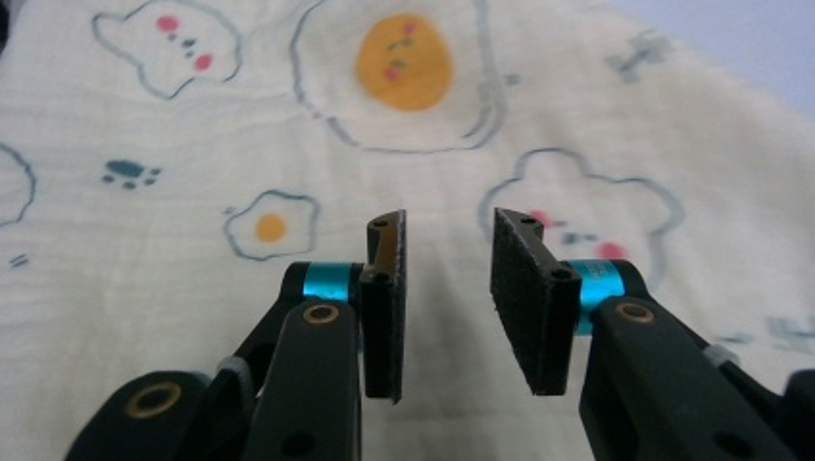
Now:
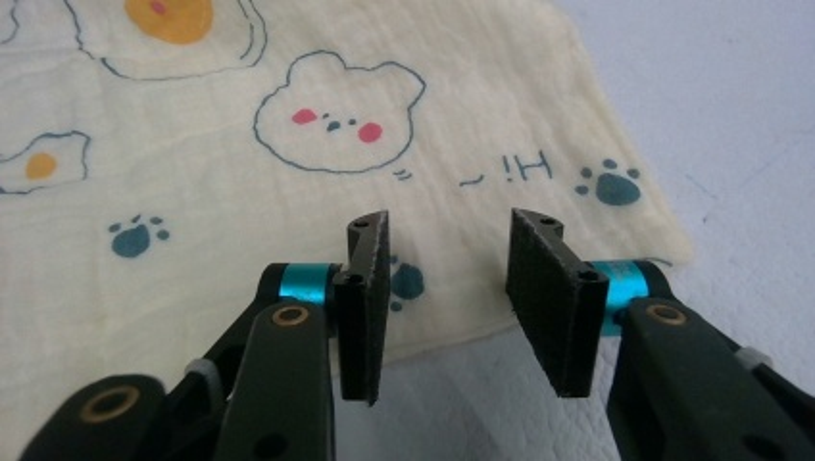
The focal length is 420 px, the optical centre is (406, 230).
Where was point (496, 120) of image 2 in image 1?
[758, 267]
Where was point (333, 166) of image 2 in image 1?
hidden
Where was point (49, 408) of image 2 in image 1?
out of view
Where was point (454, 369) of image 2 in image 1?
out of view
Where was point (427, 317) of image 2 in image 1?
out of view
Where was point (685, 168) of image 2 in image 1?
out of view
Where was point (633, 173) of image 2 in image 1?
out of view
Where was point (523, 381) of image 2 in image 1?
out of view
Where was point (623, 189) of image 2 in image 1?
out of view
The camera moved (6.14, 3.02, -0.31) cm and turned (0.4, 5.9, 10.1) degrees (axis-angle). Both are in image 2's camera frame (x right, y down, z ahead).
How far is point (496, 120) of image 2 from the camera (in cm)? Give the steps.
In image 1: (758, 267)
Lens distortion: small
With the camera's turn undone = (758, 267) rotated by (-0.4, -5.9, -10.1) degrees = (691, 213)
Parallax in x = 691 − 496 = 195 px
Pixels from centre = 691 − 406 = 285 px
Depth = (focal length × move right − pixels from centre × move ahead) / parallax = (420 × 6.14 − 285 × (-0.31)) / 195 = (2578.8 − (-88.35)) / 195 = 2667.15 / 195 = 13.7 cm
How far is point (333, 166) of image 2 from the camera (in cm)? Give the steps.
In image 1: hidden, so can't triangulate
Depth ≈ 13.0 cm
